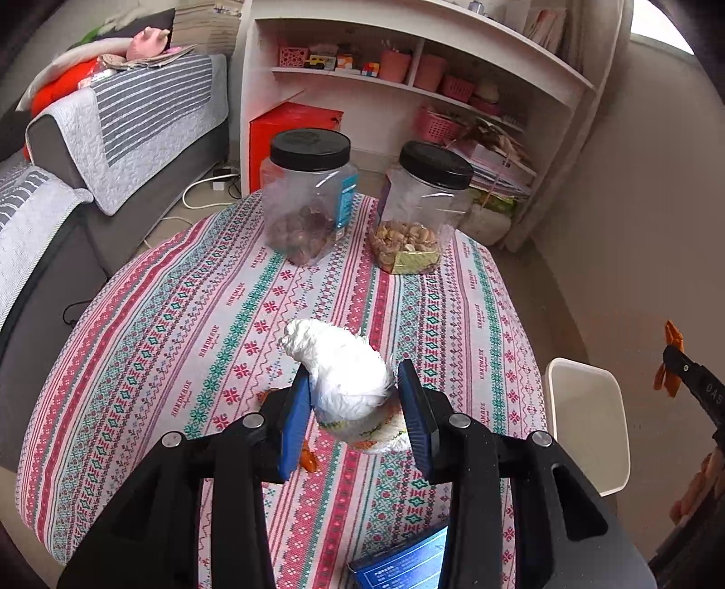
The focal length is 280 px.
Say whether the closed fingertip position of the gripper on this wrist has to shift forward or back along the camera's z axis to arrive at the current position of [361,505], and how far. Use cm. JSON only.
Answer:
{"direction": "forward", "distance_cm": 7.0}

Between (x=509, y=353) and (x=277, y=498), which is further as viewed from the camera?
(x=509, y=353)

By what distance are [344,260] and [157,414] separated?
0.31 metres

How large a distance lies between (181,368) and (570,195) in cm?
114.9

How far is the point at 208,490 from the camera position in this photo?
0.18 m

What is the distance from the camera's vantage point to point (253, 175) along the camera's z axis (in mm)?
838

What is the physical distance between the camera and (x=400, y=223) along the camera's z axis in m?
0.34

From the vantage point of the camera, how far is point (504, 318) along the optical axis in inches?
14.61

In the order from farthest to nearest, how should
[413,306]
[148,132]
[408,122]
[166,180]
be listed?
[408,122], [166,180], [148,132], [413,306]

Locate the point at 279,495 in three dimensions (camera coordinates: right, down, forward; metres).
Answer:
(-0.069, 0.173, 0.194)

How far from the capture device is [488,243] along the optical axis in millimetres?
939

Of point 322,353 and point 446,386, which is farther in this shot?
point 446,386

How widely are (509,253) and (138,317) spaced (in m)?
1.13

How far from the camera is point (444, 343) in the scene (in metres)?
0.33

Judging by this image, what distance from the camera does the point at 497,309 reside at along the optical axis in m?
0.38

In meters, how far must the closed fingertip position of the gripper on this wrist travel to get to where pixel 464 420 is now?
0.07

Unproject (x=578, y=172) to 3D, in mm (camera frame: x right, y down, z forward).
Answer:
(780, -450, 673)

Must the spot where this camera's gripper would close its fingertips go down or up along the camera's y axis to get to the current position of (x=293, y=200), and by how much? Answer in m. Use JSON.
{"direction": "up", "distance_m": 0.147}

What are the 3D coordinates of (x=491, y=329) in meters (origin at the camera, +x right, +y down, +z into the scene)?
(0.184, 0.040, 0.351)

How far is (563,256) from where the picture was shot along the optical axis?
0.76 meters

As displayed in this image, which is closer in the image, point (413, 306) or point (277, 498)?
point (277, 498)

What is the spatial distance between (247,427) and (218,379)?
0.21m

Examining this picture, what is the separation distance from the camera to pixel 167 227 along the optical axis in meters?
0.73

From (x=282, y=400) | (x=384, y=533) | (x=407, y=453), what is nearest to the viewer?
(x=282, y=400)

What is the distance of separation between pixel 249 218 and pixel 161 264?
0.16 meters

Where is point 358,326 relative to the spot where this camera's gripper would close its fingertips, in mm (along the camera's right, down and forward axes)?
(1, -4, 195)

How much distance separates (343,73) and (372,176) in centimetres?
50.1
